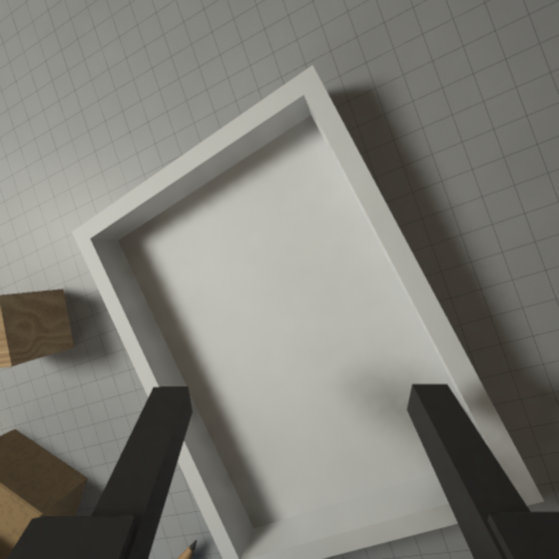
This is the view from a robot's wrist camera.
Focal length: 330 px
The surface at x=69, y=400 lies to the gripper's left.
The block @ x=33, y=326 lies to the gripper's left.
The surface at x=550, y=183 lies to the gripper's right.
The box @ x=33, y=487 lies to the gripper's left.
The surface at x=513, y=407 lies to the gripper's right.
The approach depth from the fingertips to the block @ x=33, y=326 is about 6 cm.
